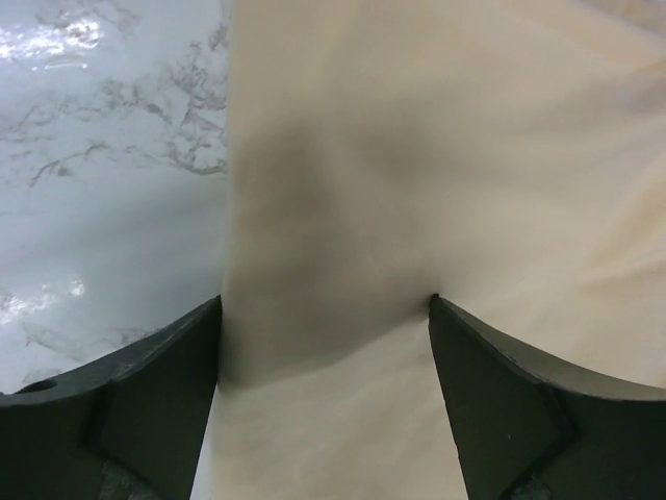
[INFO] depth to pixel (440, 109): 15 cm.
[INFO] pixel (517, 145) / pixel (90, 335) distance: 17 cm.
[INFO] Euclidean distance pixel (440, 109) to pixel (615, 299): 12 cm.
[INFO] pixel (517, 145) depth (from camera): 16 cm.
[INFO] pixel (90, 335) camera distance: 14 cm.
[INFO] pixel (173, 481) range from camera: 10 cm.
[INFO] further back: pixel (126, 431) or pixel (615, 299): Pixel (615, 299).
